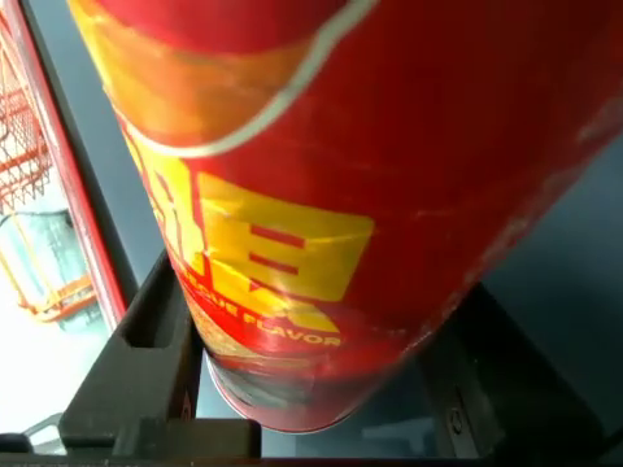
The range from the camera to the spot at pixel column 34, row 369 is 104 cm.
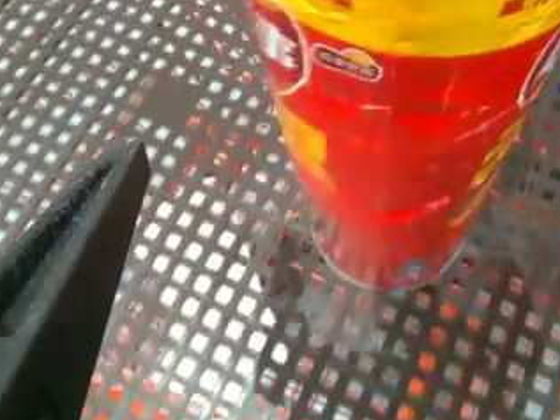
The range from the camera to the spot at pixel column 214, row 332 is 26 cm.
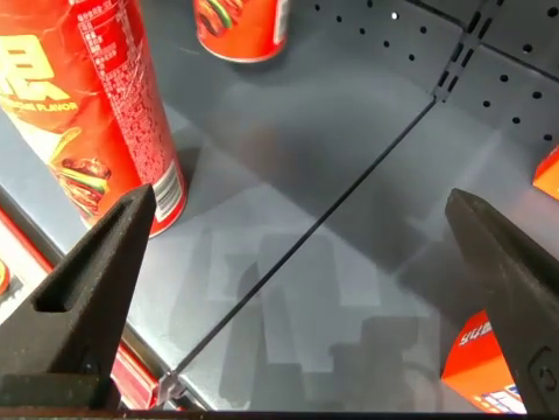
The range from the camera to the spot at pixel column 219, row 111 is 31 cm.
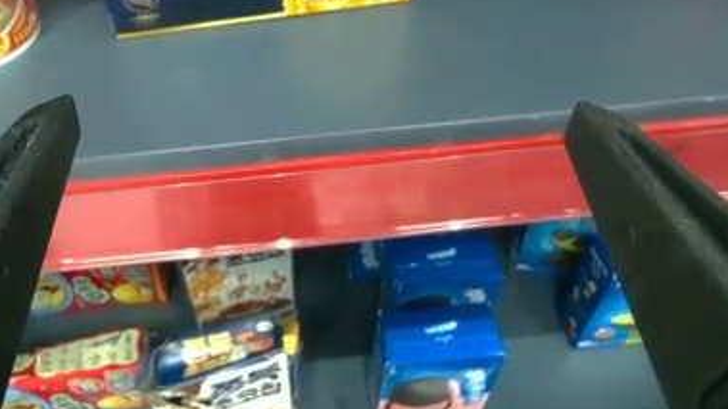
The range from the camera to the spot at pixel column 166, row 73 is 29 cm.
